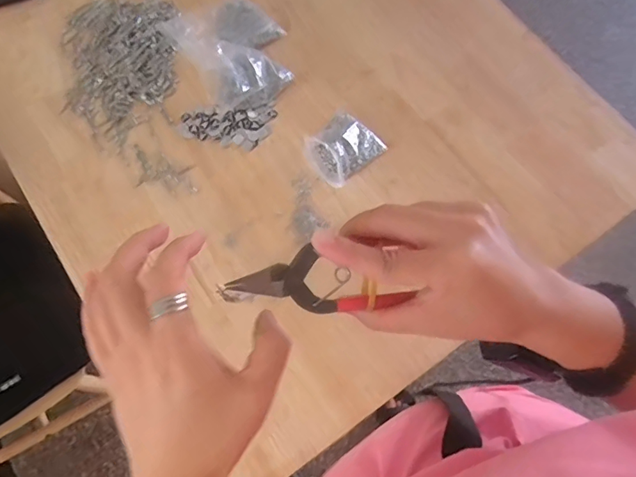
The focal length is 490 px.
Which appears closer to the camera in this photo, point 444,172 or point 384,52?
point 444,172

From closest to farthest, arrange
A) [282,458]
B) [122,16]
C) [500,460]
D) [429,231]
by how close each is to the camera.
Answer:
[429,231], [500,460], [282,458], [122,16]

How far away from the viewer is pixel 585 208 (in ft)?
2.252

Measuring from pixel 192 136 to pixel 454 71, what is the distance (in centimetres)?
42.1

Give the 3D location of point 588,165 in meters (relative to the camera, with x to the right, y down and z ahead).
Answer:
(0.395, -0.107, 0.714)

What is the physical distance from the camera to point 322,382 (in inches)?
22.64

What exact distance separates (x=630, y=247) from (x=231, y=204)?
121.3cm

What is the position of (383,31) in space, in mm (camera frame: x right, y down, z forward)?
(108, -342, 811)

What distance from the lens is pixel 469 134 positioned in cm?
72.7

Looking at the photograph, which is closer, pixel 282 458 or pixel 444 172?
pixel 282 458

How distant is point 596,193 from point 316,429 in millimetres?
507

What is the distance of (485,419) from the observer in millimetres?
424

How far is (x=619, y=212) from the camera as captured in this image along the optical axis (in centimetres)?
67.5

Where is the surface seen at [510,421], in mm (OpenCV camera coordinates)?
(163, 155, 414)

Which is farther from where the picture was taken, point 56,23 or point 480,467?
point 56,23

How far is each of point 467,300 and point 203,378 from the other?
0.485 feet

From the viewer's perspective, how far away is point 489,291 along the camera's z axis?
0.886 feet

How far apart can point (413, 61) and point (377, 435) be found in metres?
0.575

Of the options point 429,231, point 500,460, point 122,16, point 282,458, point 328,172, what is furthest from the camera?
point 122,16

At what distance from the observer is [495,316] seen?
0.923 ft

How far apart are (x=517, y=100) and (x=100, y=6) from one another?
2.179 feet

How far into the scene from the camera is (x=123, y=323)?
0.259m

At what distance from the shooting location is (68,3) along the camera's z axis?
785mm
